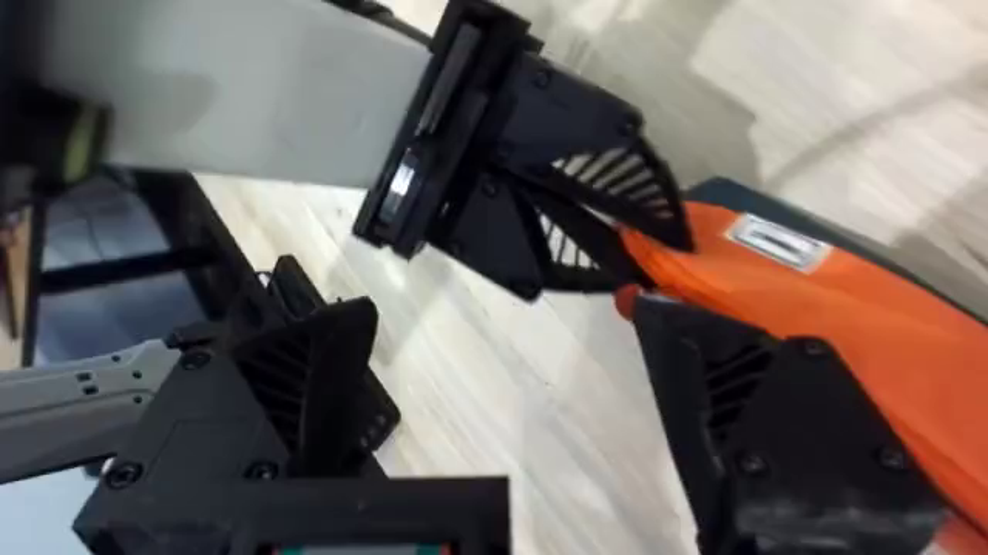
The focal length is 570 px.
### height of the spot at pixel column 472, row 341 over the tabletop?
0.0 cm

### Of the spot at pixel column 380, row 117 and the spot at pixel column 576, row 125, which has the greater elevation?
the spot at pixel column 380, row 117

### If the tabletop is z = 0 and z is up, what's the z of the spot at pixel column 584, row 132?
11.1 cm

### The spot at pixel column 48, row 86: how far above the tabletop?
25.7 cm

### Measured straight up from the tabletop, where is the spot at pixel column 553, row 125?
11.7 cm

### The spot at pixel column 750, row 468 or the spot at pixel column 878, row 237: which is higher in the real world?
the spot at pixel column 750, row 468

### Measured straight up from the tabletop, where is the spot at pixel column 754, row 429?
20.5 cm

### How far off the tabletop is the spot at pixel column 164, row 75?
23.4 cm

